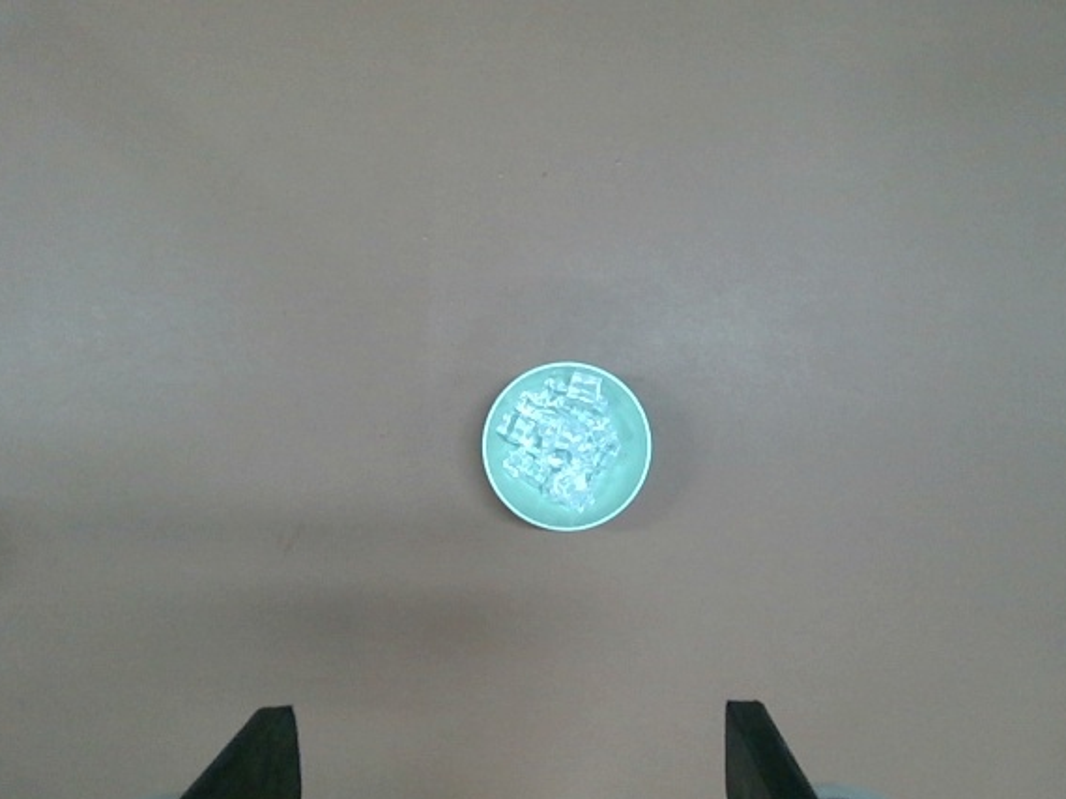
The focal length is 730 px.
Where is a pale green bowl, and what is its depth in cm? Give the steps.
Location: (619, 485)
Opposite edges: (483, 446), (651, 446)
Apparent span = 651 - 483 = 168 px
Physical span ≈ 13.7 cm
Distance = focal length · physical span / apparent span = 730 · 13.7 / 168 = 59.5 cm
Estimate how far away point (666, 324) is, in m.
0.623
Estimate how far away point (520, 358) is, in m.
0.626
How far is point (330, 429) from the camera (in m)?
0.633
